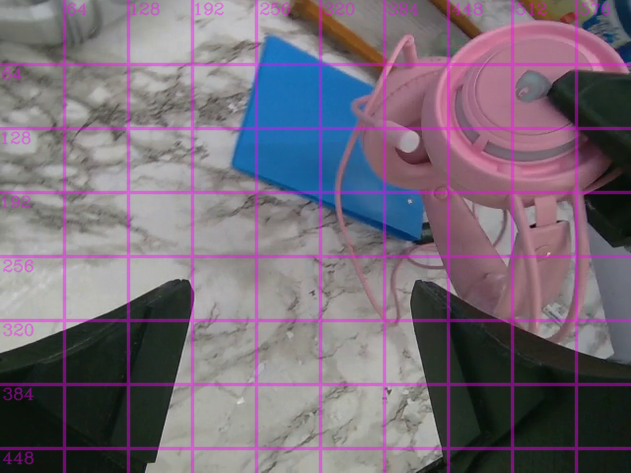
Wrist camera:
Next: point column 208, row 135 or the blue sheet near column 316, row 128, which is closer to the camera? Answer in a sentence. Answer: Of point column 208, row 135 and the blue sheet near column 316, row 128, nearest the camera position is point column 208, row 135.
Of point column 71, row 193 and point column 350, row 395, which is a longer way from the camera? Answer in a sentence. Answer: Of point column 71, row 193 and point column 350, row 395, the one with the larger depth is point column 350, row 395.
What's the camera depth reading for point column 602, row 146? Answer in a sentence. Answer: Measured from the camera, point column 602, row 146 is 177 mm away.
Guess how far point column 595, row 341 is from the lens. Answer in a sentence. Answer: From where the picture was taken, point column 595, row 341 is about 655 mm away.
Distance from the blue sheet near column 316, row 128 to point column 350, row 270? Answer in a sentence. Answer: The vector from point column 350, row 270 to the blue sheet near column 316, row 128 has a length of 154 mm.
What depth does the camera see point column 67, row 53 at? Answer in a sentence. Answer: The distance from the camera to point column 67, row 53 is 303 mm.
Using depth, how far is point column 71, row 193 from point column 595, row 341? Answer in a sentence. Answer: The Euclidean distance from point column 71, row 193 to point column 595, row 341 measures 783 mm.
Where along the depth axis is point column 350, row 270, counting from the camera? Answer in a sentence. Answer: From the viewpoint of this photo, point column 350, row 270 is 412 mm away.
